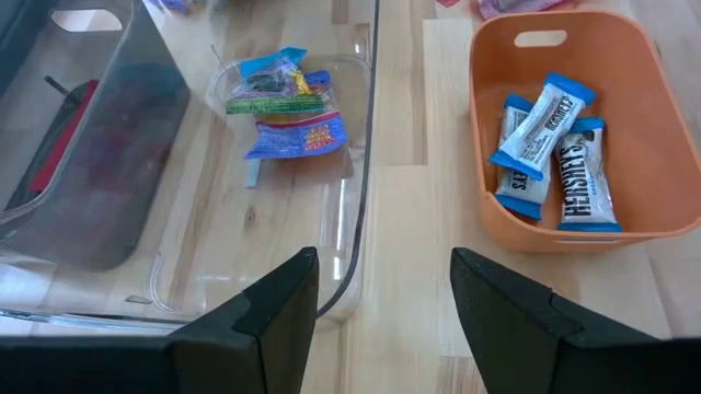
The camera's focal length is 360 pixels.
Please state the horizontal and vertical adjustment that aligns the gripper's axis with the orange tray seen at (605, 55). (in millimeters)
right: 159 mm, up: 67 mm
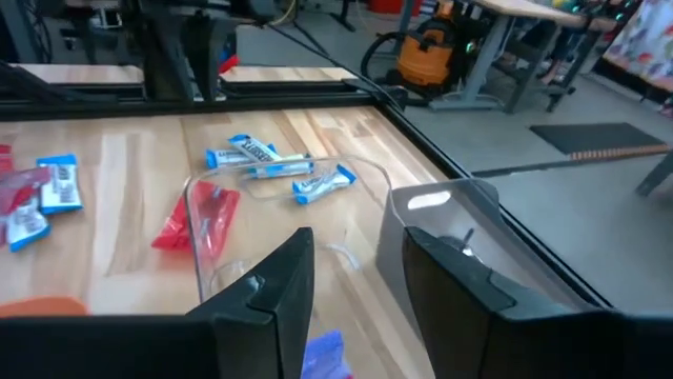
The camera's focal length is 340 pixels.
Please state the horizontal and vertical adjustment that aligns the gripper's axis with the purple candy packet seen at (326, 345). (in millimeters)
left: 17 mm, down: 146 mm
